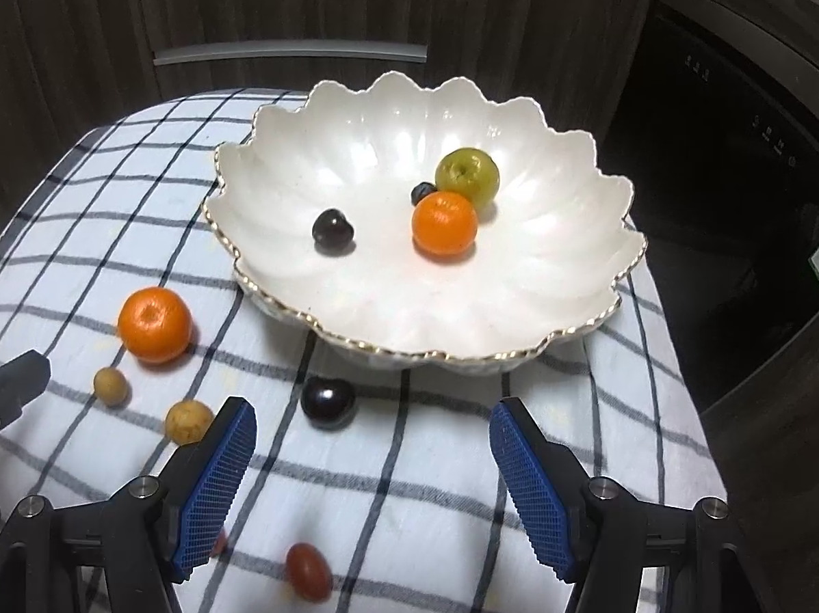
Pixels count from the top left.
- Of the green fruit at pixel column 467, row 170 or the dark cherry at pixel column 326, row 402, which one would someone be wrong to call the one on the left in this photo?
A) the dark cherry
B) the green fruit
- B
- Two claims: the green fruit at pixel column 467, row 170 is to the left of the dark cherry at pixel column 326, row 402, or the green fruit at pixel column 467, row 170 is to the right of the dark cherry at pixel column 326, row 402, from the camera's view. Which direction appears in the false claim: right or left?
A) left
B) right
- A
